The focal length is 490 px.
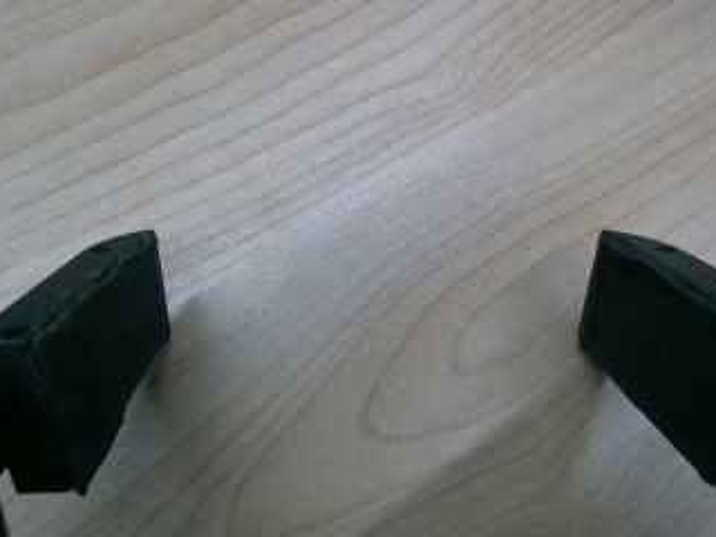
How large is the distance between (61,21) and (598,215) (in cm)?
15.1

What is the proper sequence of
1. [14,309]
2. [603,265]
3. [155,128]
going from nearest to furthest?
1. [14,309]
2. [603,265]
3. [155,128]

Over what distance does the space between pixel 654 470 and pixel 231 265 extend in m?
0.093

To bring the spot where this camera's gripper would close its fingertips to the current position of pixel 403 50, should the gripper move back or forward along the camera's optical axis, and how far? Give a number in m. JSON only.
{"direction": "forward", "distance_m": 0.025}

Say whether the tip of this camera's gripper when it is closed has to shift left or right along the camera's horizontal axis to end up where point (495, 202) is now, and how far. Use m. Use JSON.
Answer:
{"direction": "right", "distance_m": 0.031}

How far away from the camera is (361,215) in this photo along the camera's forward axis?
11.2 cm

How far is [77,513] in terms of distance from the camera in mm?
86

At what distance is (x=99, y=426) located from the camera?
0.229ft

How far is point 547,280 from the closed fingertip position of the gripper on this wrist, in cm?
4.1

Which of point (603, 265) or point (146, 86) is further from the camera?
point (146, 86)

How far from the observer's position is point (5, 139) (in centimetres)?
11.6

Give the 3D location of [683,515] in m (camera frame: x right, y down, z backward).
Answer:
(0.060, 0.045, -0.090)

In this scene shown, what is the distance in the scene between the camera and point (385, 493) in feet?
0.294

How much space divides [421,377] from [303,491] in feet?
0.103

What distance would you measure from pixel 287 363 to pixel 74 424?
42 millimetres

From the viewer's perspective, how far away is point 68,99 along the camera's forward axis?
12.1 cm

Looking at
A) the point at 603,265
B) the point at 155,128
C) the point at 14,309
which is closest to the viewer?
the point at 14,309

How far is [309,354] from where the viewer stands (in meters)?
0.099

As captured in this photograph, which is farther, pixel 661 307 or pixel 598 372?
pixel 598 372

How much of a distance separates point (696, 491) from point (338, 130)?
0.348 ft

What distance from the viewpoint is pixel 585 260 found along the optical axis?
11.0cm

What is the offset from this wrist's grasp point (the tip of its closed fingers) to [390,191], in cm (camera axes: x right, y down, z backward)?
(0.6, -1.4, -0.7)

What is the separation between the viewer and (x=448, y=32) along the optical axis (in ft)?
0.447

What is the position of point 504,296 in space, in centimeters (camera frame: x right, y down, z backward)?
(3.2, 0.6, -10.6)

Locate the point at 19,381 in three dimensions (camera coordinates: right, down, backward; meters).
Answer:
(-0.042, 0.014, -0.059)

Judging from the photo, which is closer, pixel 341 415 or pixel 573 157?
pixel 341 415

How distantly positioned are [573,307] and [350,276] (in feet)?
0.160
